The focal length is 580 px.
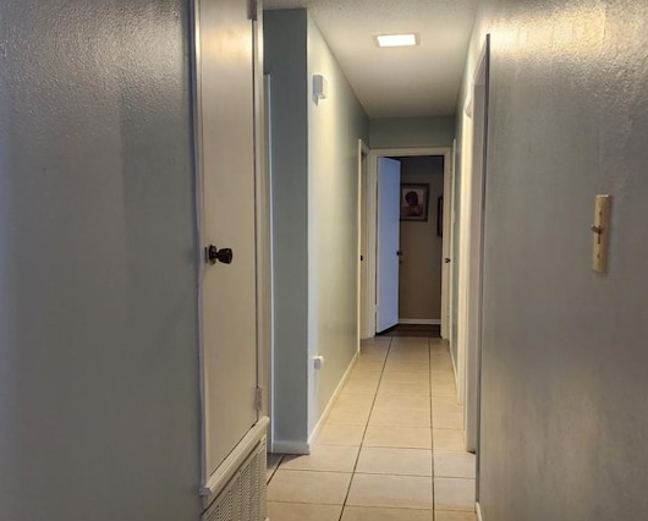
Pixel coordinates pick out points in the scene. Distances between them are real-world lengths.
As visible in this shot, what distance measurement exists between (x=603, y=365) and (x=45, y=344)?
0.91 meters

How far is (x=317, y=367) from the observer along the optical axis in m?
3.31

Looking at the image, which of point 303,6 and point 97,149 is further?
point 303,6

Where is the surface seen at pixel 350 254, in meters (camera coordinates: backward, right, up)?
(-4.72, 0.22, 0.05)

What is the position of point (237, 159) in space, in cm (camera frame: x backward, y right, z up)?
(-193, -29, 34)

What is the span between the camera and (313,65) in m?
3.14

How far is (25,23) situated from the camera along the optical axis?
94cm

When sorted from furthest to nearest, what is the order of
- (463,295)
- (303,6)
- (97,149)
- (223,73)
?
1. (463,295)
2. (303,6)
3. (223,73)
4. (97,149)

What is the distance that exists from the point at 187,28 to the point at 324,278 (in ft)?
7.26

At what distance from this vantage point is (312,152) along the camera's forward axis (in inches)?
123

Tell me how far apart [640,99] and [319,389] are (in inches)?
115

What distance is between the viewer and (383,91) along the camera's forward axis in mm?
4676

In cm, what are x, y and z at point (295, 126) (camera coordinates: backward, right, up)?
(-299, -15, 70)

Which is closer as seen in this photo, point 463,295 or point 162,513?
point 162,513

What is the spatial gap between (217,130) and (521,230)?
3.03 feet

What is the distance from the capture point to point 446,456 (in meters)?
3.07

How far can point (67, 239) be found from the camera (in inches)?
41.7

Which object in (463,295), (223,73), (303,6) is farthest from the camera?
(463,295)

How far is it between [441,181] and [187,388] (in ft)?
18.5

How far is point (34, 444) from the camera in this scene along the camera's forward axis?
0.98 m

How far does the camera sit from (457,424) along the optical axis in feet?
11.6

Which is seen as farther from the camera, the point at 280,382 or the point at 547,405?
the point at 280,382

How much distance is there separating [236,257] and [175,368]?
0.53 meters
